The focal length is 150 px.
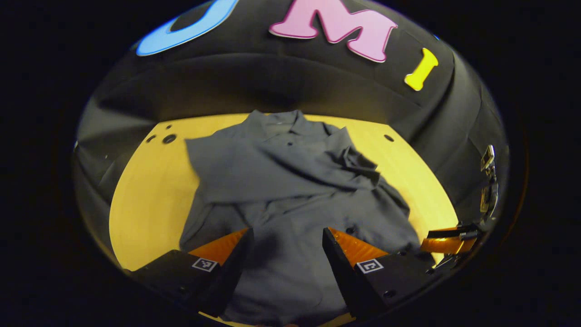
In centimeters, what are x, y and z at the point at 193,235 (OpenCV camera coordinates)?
(-14.6, 11.6, 16.2)

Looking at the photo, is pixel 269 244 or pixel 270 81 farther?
pixel 270 81

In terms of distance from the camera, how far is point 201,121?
40.7cm

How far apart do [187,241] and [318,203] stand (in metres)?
0.228

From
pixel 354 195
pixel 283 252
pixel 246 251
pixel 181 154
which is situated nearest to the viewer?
pixel 246 251

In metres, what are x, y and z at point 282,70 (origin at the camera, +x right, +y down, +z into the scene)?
(-0.021, -0.299, 0.310)

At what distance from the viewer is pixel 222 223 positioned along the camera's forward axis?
0.190 metres

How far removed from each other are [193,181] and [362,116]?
0.630 metres

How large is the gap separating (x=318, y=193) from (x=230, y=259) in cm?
19.1

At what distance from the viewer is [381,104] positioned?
422mm

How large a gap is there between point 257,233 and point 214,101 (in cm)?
43.6

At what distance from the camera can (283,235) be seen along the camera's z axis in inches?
7.49

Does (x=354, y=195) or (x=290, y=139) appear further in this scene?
(x=290, y=139)

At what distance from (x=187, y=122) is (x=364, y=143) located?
0.617 meters

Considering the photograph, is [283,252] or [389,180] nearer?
[283,252]

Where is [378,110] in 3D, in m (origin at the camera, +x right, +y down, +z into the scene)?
(0.356, -0.260, 0.462)

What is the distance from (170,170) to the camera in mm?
264

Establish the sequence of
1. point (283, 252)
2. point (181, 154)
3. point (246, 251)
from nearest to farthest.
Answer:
point (246, 251) → point (283, 252) → point (181, 154)

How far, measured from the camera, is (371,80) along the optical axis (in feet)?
1.082

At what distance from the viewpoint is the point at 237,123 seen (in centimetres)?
42.0

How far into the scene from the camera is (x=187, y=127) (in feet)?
1.248

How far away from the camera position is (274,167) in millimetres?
262

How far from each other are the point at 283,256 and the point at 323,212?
10.3 centimetres
